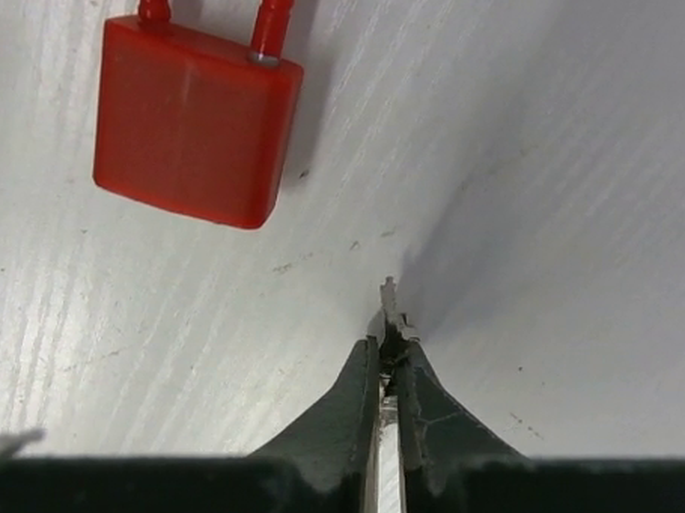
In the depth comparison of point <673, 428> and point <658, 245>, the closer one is point <658, 245>.
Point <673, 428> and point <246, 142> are 15 cm apart.
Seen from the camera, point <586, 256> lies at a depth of 14 cm.
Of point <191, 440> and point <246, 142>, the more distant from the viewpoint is point <191, 440>.
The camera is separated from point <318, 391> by 16 cm.
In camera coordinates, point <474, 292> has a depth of 14 cm.
